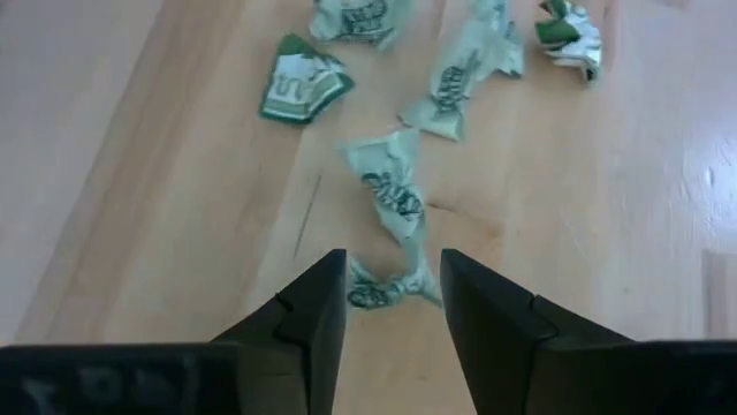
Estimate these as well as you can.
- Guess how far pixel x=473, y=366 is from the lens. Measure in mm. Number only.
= 84
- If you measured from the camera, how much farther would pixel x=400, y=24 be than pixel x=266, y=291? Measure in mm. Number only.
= 26
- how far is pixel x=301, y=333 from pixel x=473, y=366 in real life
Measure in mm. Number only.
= 44
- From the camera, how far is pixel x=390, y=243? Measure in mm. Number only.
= 145
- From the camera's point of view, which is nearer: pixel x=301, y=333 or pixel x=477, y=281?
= pixel x=301, y=333
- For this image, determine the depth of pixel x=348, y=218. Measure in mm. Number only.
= 146
